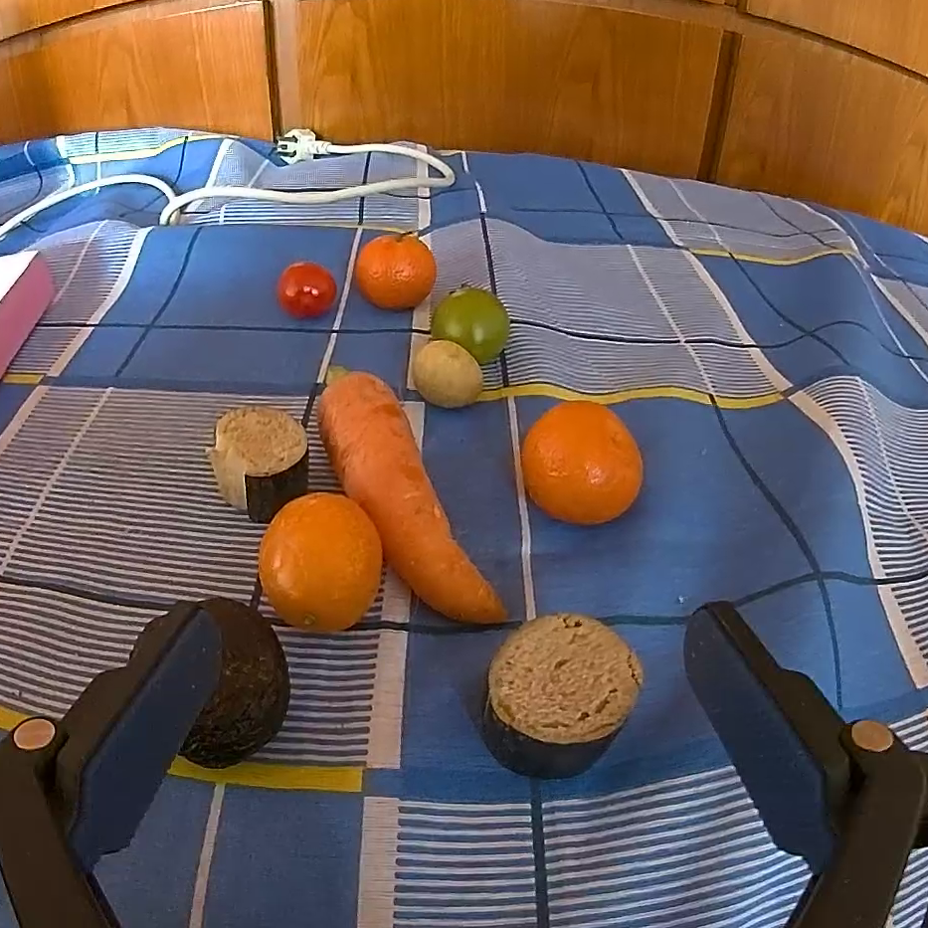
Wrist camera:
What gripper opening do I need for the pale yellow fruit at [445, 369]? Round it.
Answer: 3 centimetres
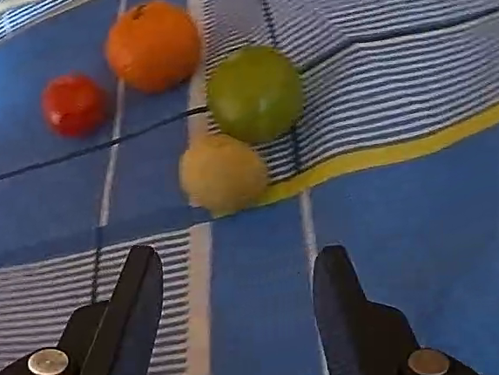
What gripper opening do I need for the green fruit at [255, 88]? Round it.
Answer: 3 centimetres
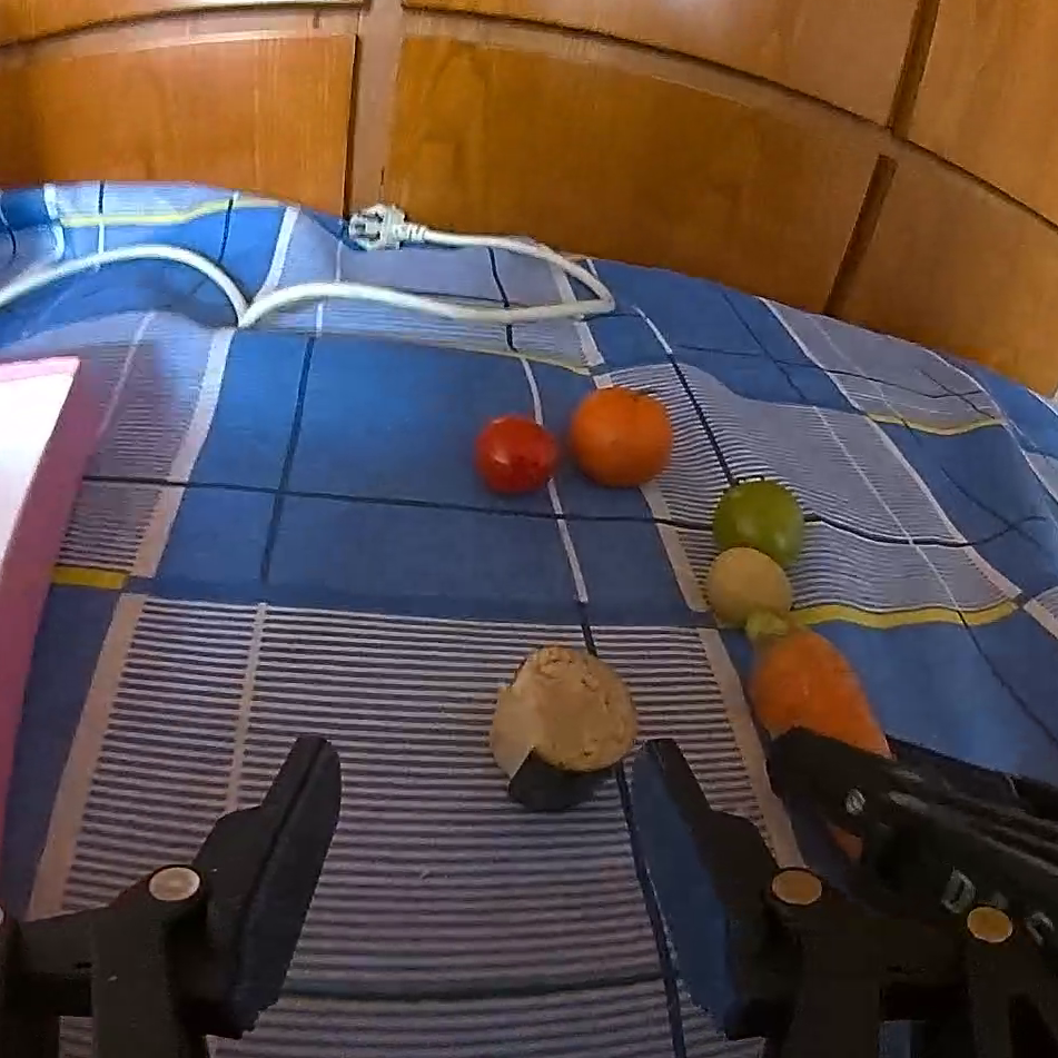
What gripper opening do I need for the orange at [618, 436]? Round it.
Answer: 4 centimetres
